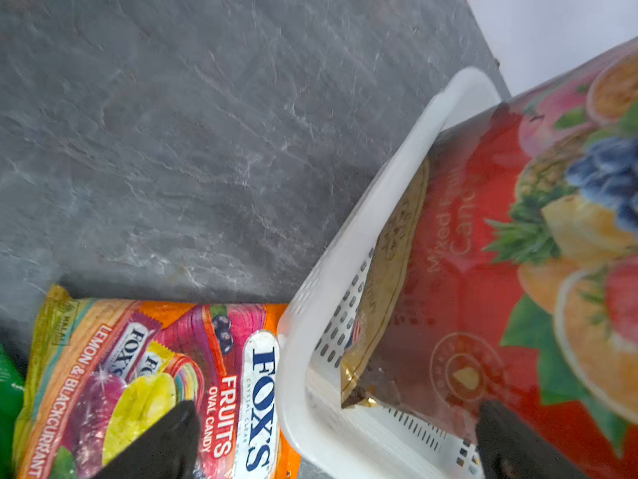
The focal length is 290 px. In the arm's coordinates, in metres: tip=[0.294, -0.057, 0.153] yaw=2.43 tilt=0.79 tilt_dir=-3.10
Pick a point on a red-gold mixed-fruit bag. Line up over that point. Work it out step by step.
Red-gold mixed-fruit bag: pixel (550, 296)
Where the gripper would land: (281, 377)
Error right in the picture ≈ 0.078 m
Error up in the picture ≈ 0.034 m
Picture right, in the arm's axes = (cos(yaw), sin(yaw)) = (cos(2.43), sin(2.43)) = (-0.757, 0.653)
Picture up, in the arm's axes = (-sin(yaw), cos(yaw)) = (-0.653, -0.757)
Move = error right × picture right + error up × picture up = 0.078 × (-0.757, 0.653) + 0.034 × (-0.653, -0.757) = (-0.081, 0.025) m
New position = tip + move = (0.294, -0.057) + (-0.081, 0.025) = (0.213, -0.032) m
Length of the move = √((-0.081)² + 0.025²) = 0.085 m
Already lined up (within 0.02 m)? 0.085 ≥ 0.02, so no
